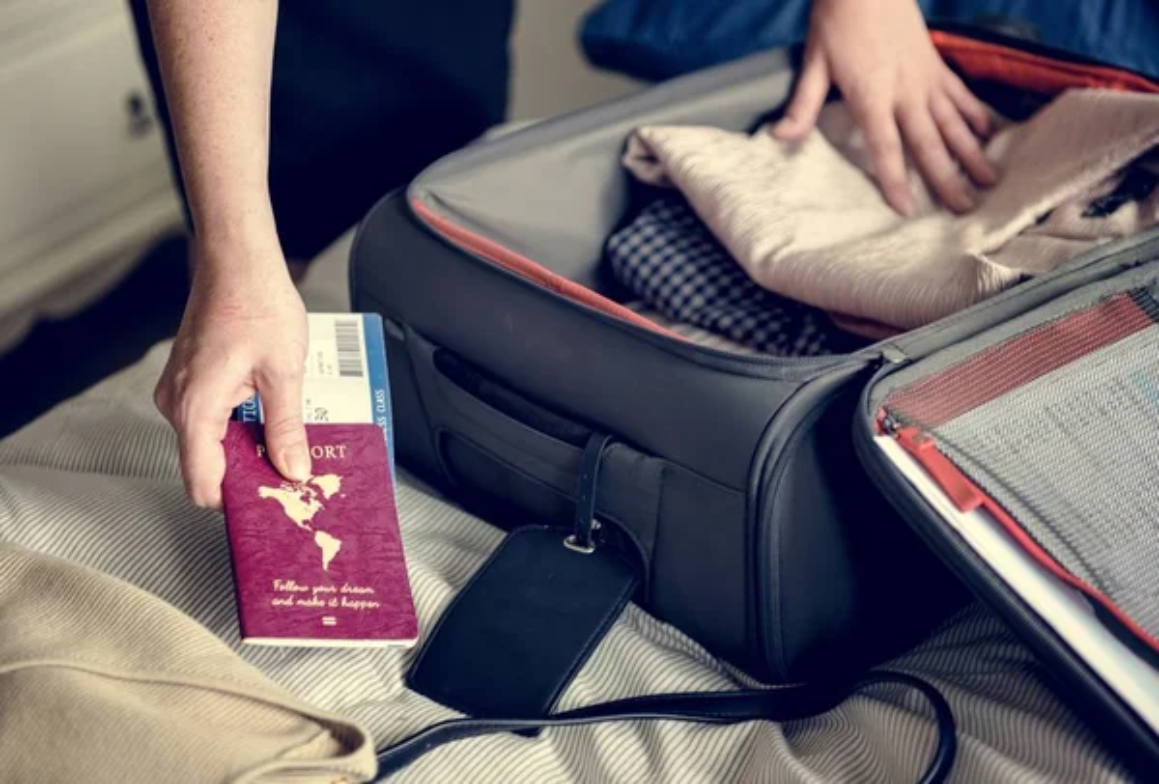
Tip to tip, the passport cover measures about 0.13 metres.
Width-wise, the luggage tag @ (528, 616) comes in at 0.08 metres.
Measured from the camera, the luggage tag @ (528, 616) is 1.19 metres away.
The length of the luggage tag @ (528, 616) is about 0.18 metres.
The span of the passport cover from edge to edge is 0.09 metres.
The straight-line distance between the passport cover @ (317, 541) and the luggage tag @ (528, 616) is 0.13 metres.
